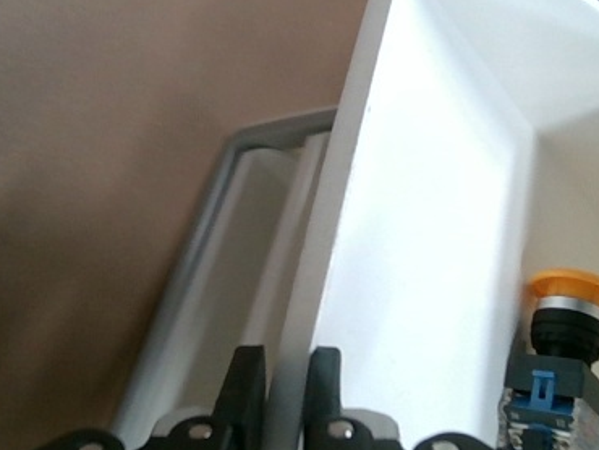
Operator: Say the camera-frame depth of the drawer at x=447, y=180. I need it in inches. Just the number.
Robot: 9.6
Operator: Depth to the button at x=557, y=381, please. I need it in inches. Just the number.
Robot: 9.5
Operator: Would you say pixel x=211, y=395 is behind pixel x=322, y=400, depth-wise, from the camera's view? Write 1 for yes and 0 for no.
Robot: 1
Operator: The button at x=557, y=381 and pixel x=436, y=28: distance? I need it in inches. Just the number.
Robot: 5.6
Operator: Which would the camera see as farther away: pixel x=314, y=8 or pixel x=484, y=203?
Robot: pixel x=314, y=8
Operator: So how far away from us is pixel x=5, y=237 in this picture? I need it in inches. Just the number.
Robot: 12.5
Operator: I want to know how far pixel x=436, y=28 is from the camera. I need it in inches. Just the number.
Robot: 9.2
